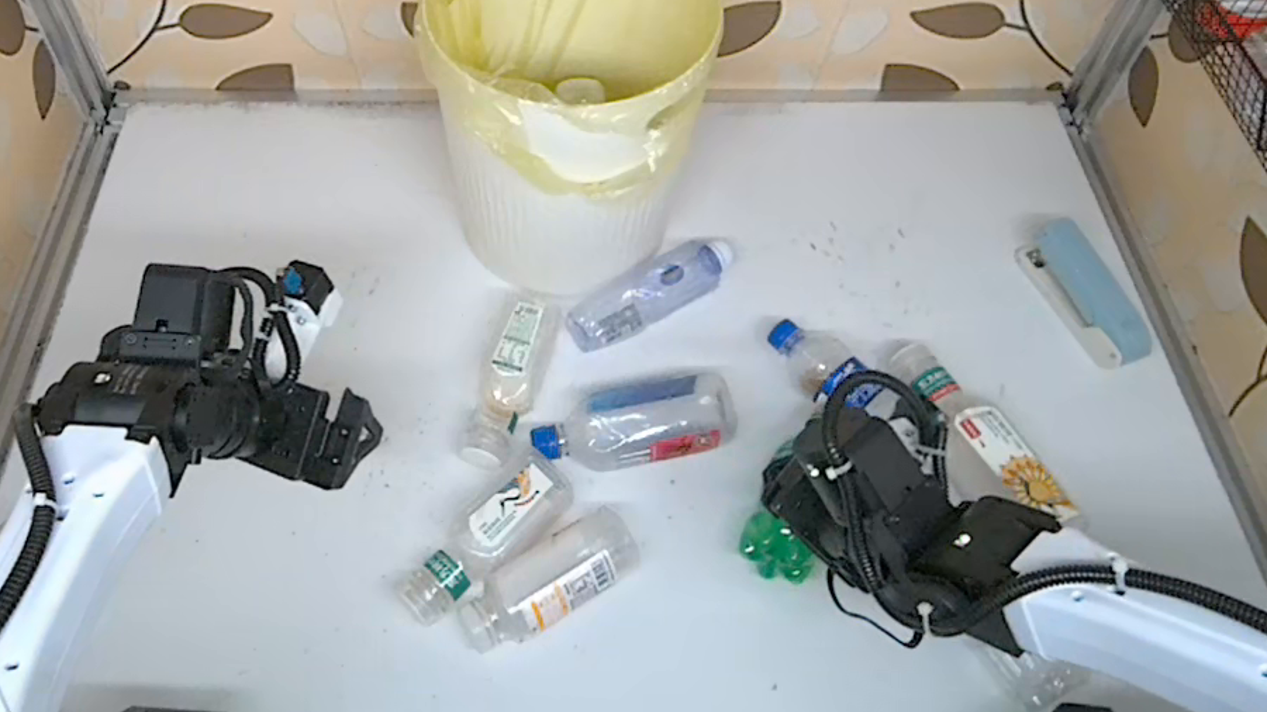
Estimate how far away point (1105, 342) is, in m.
0.973
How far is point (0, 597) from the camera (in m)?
0.465
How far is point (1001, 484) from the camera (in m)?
0.853
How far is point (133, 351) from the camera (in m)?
0.639
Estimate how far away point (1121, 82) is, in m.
1.199
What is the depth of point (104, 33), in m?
1.203
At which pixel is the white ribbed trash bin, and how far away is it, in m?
(555, 193), 0.880 m
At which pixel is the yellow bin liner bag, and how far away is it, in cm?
(584, 68), 108.3 cm
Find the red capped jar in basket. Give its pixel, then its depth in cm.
(1243, 10), 82.0 cm
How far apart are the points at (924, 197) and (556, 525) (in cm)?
55.8
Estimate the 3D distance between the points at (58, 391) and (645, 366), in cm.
57.0
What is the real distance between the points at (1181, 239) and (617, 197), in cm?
69.7
